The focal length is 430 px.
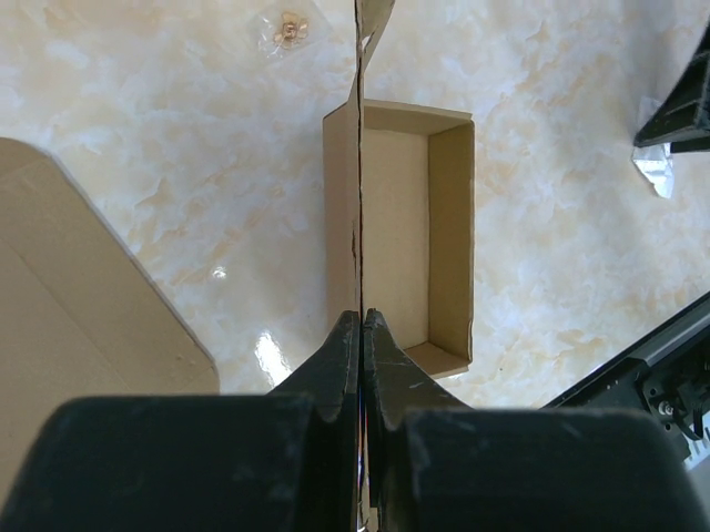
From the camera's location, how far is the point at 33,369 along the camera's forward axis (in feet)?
0.917

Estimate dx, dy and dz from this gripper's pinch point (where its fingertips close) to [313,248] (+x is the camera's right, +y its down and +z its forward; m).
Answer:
(-0.037, -0.033, 0.184)

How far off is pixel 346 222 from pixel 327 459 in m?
0.260

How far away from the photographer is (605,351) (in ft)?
1.341

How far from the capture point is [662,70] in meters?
0.419

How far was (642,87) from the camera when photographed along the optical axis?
0.413m

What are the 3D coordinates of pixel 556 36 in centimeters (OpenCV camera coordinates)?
(17.6, -20.8, 38.6)

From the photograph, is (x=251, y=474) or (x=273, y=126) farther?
(x=273, y=126)

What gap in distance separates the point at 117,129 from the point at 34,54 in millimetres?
66

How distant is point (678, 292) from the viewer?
431 mm

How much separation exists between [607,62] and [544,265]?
20.2 cm

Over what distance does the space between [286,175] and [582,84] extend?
11.30 inches

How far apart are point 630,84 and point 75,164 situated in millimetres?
477

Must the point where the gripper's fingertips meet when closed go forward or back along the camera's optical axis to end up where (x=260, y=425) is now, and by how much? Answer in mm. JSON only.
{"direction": "back", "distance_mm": 116}

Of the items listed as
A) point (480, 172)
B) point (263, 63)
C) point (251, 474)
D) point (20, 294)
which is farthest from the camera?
point (480, 172)

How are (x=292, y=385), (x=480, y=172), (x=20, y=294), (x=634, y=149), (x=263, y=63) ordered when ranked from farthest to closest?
(x=634, y=149) > (x=480, y=172) > (x=263, y=63) > (x=20, y=294) > (x=292, y=385)

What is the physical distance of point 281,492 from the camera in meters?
0.031

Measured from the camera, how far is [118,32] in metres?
0.294

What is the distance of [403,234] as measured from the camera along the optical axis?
335 millimetres

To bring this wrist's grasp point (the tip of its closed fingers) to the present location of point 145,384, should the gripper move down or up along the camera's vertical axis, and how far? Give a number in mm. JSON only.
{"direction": "down", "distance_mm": 62}

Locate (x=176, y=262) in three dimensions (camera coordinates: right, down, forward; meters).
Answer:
(-0.131, -0.003, 0.308)

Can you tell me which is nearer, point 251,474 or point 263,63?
point 251,474

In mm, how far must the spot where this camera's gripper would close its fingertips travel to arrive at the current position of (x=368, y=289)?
176

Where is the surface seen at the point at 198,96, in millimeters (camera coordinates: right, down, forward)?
(-117, -122, 309)

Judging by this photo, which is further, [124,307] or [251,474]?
[124,307]

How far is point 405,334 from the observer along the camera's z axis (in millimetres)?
341

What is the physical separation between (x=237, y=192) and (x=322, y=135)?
7.8 cm
